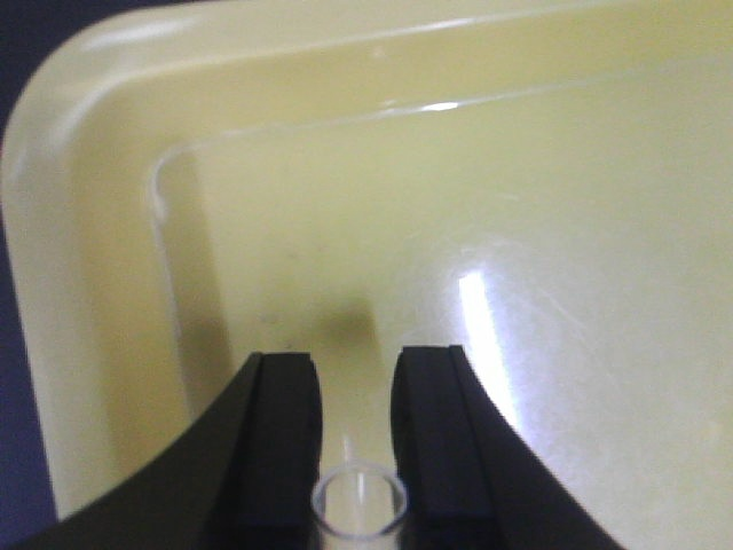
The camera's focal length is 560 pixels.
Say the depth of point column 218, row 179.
6.2 in
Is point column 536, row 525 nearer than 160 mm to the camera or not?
yes
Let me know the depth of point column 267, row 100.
5.7 in
